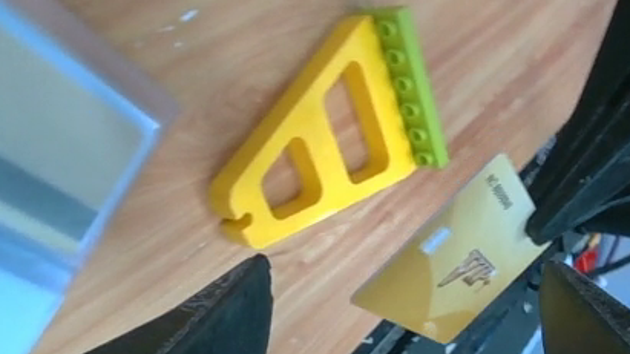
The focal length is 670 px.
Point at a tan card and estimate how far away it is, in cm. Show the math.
Position in the image: (468, 253)
Opposite edges: (399, 322), (527, 194)
Size in the image = √((527 − 399)² + (322 − 194)²) = 181 px
Real size ≈ 5.2 cm
Depth = focal length × real size ÷ size in the image = 670 × 5.2 ÷ 181 = 19.2 cm
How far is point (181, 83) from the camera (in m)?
0.28
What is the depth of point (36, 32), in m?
0.22
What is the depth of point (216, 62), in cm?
29.2
